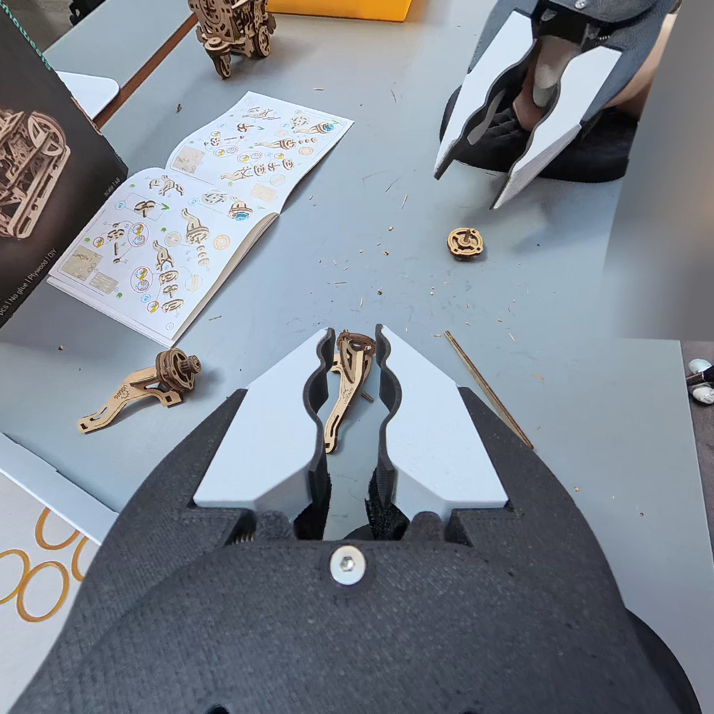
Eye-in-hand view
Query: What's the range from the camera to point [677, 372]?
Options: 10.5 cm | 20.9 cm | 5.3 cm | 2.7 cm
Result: 20.9 cm
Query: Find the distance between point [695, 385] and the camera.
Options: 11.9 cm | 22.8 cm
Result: 22.8 cm
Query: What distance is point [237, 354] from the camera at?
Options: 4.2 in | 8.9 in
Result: 8.9 in
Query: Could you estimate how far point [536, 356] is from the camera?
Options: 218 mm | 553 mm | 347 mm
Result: 218 mm
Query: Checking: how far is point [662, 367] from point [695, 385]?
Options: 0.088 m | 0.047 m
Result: 0.047 m
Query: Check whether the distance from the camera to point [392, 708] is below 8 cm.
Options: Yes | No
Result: Yes
